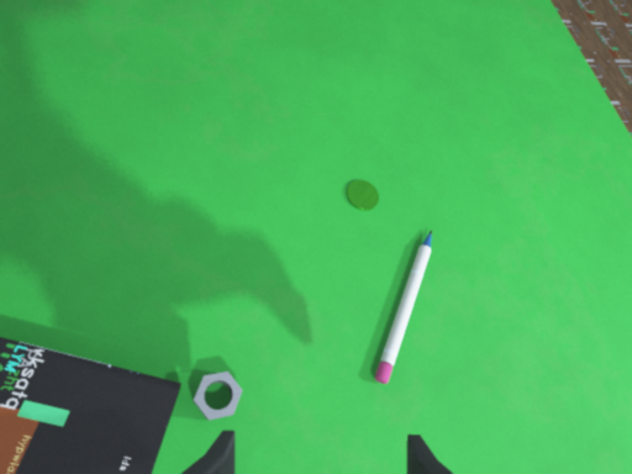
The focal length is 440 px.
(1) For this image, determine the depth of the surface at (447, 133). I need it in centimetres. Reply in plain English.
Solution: The distance between the camera and the surface at (447, 133) comes out to 32.8 cm.
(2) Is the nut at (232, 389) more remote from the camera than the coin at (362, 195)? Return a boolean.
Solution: false
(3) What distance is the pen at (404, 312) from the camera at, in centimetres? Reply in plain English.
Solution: The scene depth at the pen at (404, 312) is 25.0 cm.
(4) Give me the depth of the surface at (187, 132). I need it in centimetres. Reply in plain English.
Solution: From the viewpoint of this photo, the surface at (187, 132) is 26.8 cm away.
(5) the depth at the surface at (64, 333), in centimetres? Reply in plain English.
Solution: The estimated depth of the surface at (64, 333) from the camera is 20.6 cm.
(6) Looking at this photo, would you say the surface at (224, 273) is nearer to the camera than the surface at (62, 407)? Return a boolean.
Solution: false
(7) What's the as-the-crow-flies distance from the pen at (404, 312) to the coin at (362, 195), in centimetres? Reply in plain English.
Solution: Straight-line distance, the pen at (404, 312) to the coin at (362, 195): 7.9 cm.
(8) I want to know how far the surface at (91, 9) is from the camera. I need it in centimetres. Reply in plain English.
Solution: The surface at (91, 9) sits 28.7 cm from the camera.
